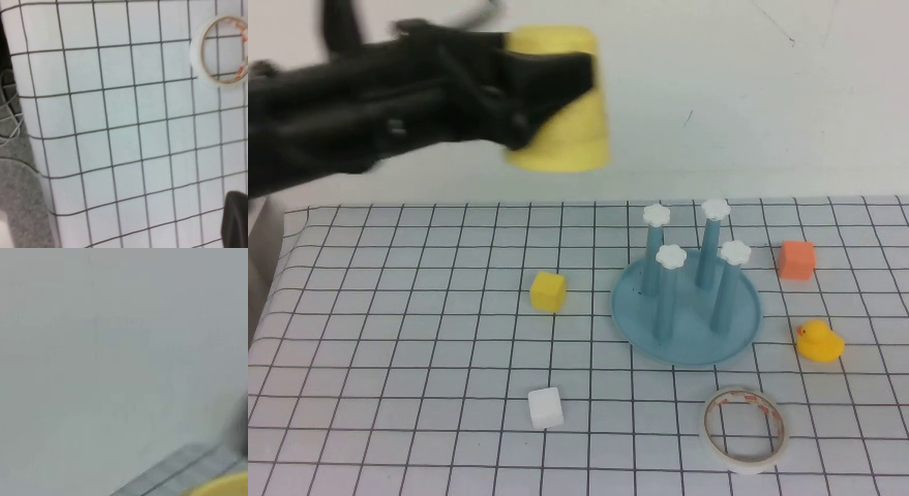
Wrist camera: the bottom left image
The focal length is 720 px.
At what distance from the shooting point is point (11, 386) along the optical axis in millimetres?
618

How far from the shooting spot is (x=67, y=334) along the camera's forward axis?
2.156ft

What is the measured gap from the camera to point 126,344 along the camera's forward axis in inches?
29.70

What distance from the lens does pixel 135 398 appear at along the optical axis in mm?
827

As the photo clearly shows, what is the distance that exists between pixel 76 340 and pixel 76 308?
0.117ft

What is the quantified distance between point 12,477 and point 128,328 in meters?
0.192

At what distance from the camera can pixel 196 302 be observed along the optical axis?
2.760 ft

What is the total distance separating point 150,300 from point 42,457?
0.643ft

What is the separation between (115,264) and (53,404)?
14.3cm

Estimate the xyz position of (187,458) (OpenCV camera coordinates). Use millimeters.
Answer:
(93, 128, 1060)

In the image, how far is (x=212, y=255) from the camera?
81.8 centimetres

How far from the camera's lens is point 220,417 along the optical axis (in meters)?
1.081

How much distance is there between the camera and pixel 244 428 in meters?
1.190

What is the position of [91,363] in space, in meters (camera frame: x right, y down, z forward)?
(-0.032, -0.009, 0.712)

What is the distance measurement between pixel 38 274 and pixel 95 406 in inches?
8.29

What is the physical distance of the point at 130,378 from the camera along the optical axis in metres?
0.793

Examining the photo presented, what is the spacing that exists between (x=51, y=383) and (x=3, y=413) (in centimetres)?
6.3

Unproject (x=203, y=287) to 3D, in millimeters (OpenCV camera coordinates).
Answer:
(90, -95, 838)
